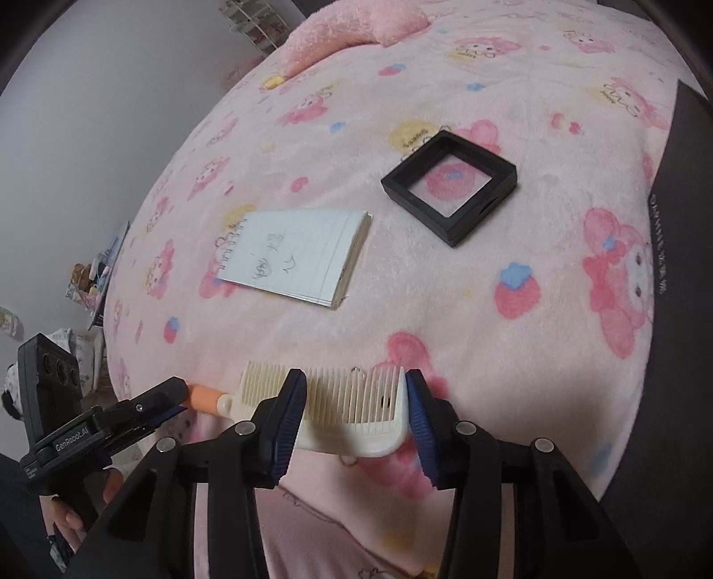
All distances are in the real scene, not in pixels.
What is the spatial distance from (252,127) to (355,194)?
0.28 metres

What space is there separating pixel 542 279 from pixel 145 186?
2081mm

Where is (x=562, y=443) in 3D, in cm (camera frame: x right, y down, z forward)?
(9.9, 6.5, 8.8)

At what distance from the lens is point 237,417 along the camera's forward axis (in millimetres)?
143

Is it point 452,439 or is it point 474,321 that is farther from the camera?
point 474,321

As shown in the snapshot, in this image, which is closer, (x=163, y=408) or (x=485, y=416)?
(x=485, y=416)

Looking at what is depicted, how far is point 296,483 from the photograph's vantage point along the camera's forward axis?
0.14 meters

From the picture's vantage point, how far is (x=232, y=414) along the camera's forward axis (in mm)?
147

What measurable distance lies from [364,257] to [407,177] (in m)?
0.07

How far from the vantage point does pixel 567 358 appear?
0.330ft

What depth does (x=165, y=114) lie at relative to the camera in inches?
47.39

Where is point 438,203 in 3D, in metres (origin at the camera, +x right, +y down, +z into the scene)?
(0.057, -0.067, 0.166)

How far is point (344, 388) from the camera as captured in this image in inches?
5.23

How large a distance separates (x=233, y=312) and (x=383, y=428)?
0.16 metres

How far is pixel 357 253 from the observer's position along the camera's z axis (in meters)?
0.18

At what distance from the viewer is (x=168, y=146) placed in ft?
4.38

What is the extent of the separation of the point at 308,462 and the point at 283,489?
0.03m

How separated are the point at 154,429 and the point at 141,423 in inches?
0.60

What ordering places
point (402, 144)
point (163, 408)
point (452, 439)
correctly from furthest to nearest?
point (402, 144), point (163, 408), point (452, 439)

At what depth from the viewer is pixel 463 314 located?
136 mm

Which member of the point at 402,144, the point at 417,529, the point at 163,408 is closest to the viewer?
the point at 417,529

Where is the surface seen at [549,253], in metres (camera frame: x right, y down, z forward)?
(0.108, -0.028, 0.120)

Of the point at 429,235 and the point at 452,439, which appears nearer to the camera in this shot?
the point at 452,439
